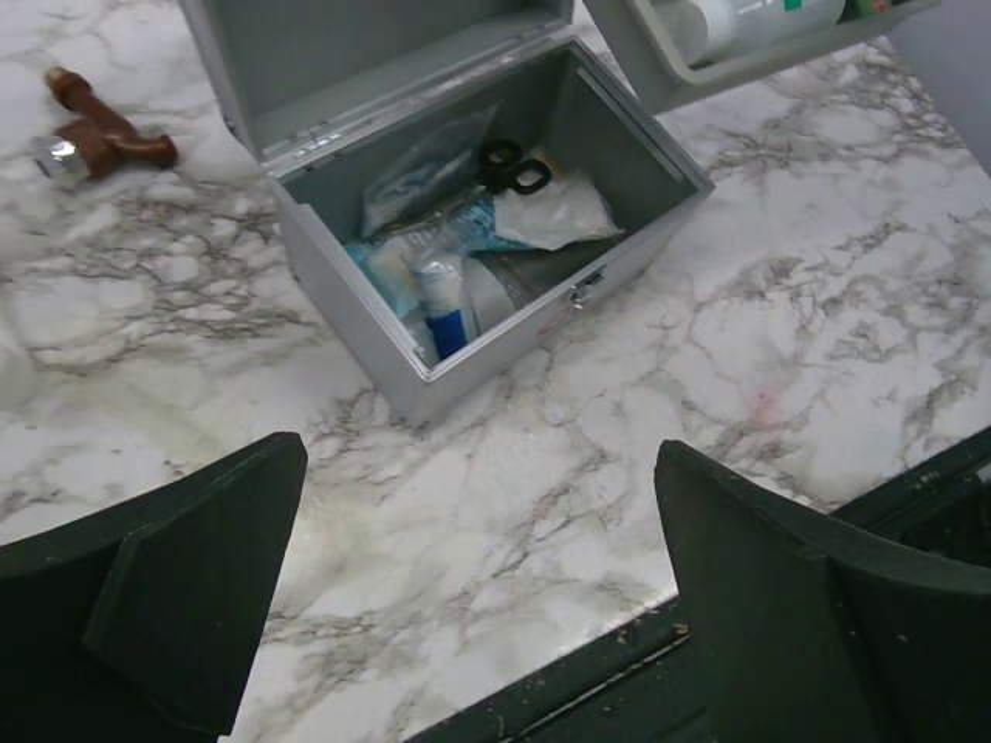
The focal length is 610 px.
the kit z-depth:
0.39 metres
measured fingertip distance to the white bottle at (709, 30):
0.24 metres
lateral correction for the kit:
0.10 metres to the left
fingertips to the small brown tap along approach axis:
0.32 metres
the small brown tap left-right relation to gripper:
left
